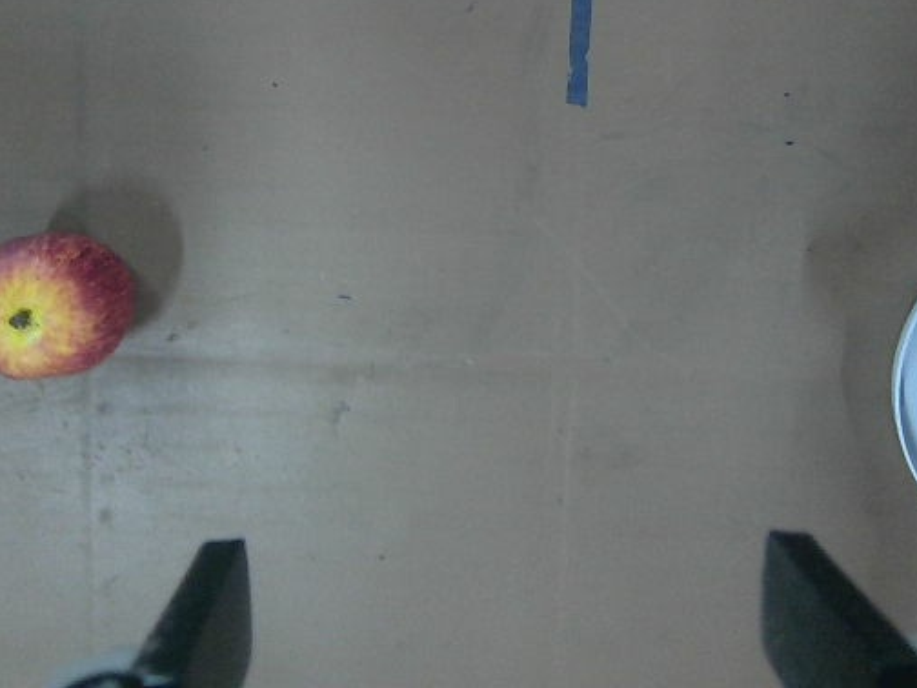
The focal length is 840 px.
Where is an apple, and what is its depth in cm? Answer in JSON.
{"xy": [53, 292], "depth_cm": 37.6}
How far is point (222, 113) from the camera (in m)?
0.426
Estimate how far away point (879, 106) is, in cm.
42.5
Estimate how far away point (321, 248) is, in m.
0.433
